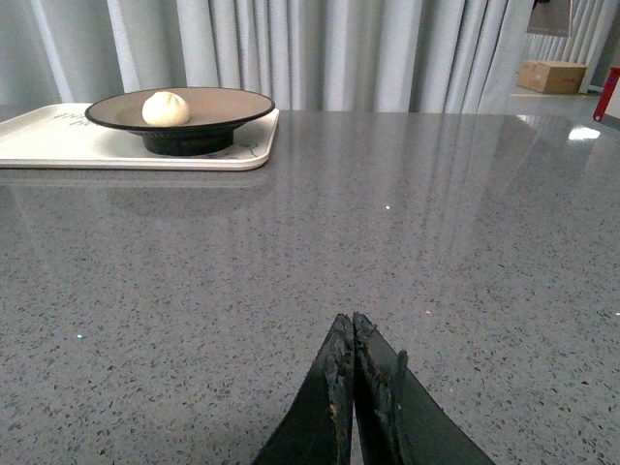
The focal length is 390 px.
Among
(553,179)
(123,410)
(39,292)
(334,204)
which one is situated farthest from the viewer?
(553,179)

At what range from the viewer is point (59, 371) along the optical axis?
189mm

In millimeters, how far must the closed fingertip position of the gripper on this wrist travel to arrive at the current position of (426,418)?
38

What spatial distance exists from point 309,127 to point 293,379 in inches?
18.54

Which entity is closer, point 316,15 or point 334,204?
point 334,204

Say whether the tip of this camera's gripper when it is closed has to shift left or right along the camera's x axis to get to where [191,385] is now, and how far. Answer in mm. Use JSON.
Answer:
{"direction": "left", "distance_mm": 65}

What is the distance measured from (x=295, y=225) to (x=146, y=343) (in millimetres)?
156

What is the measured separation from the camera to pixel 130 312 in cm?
22.7

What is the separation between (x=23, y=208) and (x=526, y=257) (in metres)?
0.43

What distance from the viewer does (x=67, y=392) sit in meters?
0.18

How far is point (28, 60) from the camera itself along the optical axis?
2.199 feet

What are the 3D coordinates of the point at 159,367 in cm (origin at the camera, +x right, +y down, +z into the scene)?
(-7.6, 6.5, 19.2)

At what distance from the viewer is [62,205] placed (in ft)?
1.15

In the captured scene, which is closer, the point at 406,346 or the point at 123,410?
the point at 123,410

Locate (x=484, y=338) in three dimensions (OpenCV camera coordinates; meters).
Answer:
(0.097, 0.056, 0.214)

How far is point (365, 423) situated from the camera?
0.253 feet

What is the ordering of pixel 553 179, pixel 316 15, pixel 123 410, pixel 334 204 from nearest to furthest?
pixel 123 410
pixel 334 204
pixel 553 179
pixel 316 15

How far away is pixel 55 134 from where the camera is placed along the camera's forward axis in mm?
540

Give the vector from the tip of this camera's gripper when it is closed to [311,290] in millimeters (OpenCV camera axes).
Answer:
(-7, 11, 148)

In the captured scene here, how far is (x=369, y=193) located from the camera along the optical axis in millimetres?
386

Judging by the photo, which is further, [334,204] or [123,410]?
[334,204]

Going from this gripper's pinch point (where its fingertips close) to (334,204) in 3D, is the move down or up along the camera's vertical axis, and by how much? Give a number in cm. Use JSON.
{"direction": "up", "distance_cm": 5.3}

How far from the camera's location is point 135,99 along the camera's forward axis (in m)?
0.52

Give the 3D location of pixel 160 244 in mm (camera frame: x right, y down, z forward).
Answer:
(-115, 6, 294)

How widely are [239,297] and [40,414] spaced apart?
4.39 inches

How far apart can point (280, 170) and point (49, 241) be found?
0.23 metres

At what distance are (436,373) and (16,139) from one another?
0.59 metres
